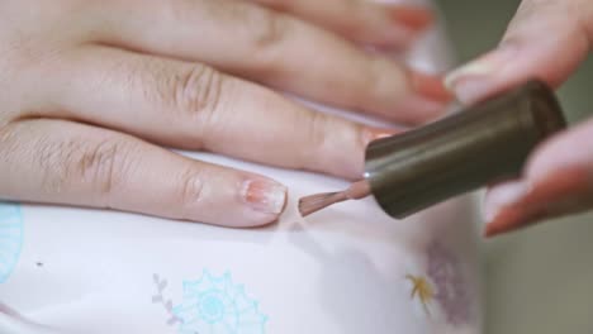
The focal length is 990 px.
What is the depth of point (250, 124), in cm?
22.9
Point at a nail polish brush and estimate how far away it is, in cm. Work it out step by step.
Location: (454, 153)
Opposite edges: (302, 214), (560, 108)
Span in pixels = √((560 − 302)² + (214 − 108)²) = 279 px
Real span ≈ 5.2 cm
Distance from the camera = focal length × real span / span in pixels = 990 × 5.2 / 279 = 18.5 cm
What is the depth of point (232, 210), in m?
0.216
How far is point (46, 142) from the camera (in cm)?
22.4
